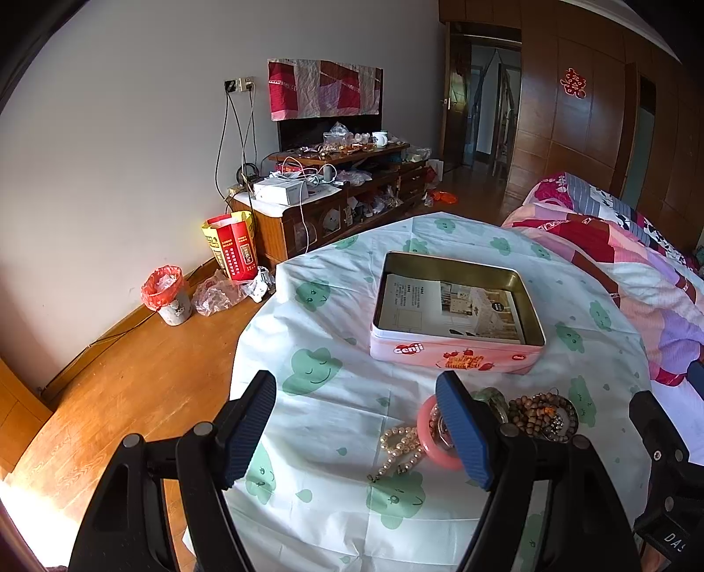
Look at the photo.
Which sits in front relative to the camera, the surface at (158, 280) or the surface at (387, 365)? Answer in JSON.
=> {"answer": "surface at (387, 365)"}
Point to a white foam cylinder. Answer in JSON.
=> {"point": null}
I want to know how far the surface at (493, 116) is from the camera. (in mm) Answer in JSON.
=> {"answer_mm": 3526}
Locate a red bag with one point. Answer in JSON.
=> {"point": [233, 251]}
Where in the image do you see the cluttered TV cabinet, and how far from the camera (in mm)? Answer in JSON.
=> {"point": [335, 189], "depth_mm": 1211}
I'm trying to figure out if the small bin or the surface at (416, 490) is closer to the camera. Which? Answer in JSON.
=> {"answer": "surface at (416, 490)"}
